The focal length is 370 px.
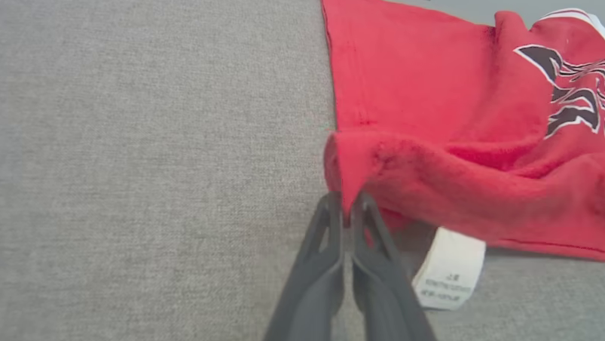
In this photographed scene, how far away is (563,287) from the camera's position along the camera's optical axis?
15.3cm

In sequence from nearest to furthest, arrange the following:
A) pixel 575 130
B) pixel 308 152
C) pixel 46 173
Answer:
pixel 46 173 < pixel 308 152 < pixel 575 130

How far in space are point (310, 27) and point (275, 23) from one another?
0.079ft

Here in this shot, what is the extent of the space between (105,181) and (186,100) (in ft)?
0.173

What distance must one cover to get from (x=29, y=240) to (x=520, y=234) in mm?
181

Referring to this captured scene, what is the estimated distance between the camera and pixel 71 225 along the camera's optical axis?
13.6 cm

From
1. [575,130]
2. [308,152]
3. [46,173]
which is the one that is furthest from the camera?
[575,130]

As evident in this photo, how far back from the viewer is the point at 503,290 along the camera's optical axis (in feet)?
0.482

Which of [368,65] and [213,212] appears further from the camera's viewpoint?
[368,65]

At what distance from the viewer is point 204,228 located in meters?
0.142

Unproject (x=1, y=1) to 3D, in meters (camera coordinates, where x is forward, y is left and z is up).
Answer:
(0.212, 0.162, 0.091)

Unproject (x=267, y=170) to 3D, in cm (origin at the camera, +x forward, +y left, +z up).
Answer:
(16.2, 1.5, 0.0)

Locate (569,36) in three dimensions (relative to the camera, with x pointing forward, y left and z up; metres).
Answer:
(0.301, -0.238, 0.119)

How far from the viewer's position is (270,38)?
230 mm

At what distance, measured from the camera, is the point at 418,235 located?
0.145 metres

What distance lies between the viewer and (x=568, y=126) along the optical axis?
19.7 centimetres

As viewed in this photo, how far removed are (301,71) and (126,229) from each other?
122 millimetres

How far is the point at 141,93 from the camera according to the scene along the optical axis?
0.179 metres

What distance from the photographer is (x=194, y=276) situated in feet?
0.432

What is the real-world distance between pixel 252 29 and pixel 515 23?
20.4 cm

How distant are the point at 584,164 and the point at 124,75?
213 mm

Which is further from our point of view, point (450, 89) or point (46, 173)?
point (450, 89)

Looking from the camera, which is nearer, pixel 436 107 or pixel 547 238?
pixel 547 238
